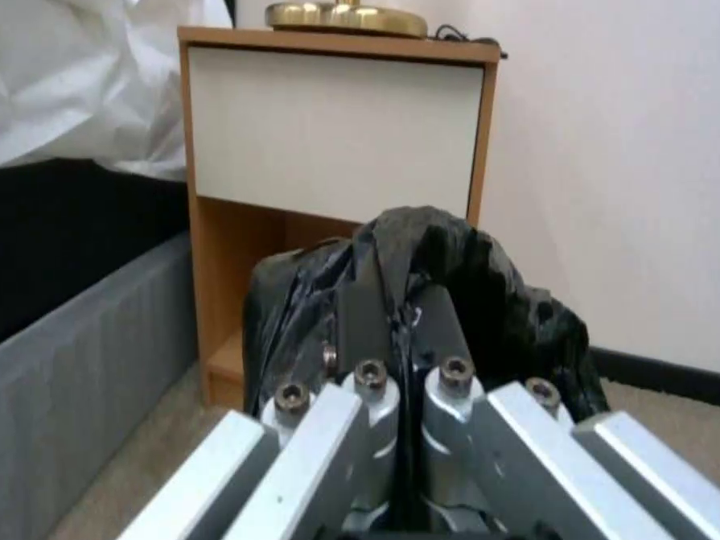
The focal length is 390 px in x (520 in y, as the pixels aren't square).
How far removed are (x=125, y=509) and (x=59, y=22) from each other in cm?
43.0

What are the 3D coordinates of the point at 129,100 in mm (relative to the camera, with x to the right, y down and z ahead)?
(-309, -171, 513)

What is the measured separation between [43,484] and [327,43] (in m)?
0.492

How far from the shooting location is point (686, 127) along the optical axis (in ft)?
2.179

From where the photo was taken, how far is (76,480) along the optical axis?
1.548 ft

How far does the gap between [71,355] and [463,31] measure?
71.4cm

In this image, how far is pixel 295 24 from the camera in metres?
0.491

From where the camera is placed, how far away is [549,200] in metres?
0.749

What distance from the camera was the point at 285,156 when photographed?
0.500 meters

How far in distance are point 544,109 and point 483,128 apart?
0.350m

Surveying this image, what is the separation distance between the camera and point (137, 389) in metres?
0.569

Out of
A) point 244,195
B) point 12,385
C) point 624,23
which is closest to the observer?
point 12,385

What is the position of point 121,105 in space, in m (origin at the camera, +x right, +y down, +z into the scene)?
(-0.311, -0.161, 0.497)

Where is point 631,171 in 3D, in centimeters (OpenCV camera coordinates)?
(48.2, -13.2, 70.2)

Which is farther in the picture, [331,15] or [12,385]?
[331,15]

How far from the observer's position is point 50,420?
427mm

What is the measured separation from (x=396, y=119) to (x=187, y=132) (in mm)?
287

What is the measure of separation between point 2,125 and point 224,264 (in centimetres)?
33.4

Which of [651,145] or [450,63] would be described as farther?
[651,145]

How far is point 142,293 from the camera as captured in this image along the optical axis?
566 millimetres

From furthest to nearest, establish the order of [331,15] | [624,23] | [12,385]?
1. [624,23]
2. [331,15]
3. [12,385]

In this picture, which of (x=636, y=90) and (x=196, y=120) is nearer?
(x=196, y=120)

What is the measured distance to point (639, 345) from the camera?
2.539 feet
